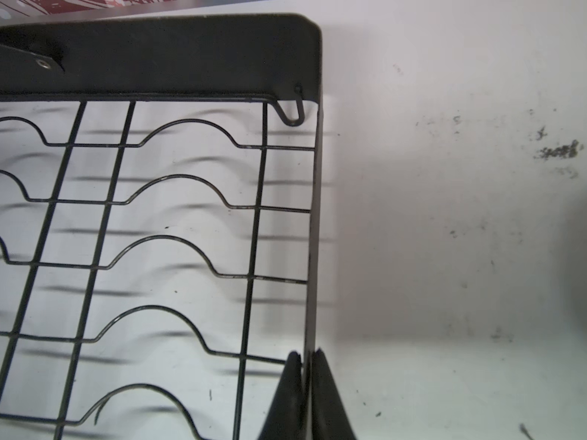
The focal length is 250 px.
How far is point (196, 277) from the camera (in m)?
0.149
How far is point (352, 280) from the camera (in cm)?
14.7
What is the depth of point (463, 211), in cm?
15.2
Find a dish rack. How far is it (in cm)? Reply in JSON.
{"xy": [120, 72], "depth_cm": 14.4}
